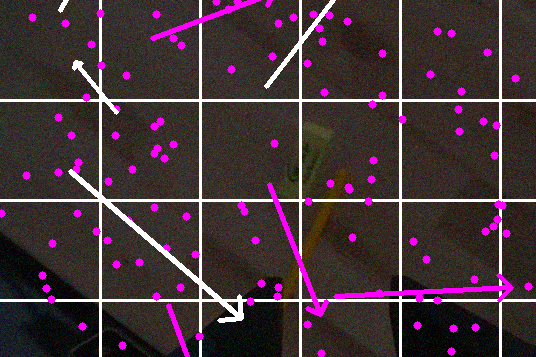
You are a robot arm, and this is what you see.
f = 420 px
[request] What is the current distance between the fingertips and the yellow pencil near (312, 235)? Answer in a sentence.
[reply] The Euclidean distance from the gripper fingertips to the yellow pencil near (312, 235) is 15.4 centimeters.
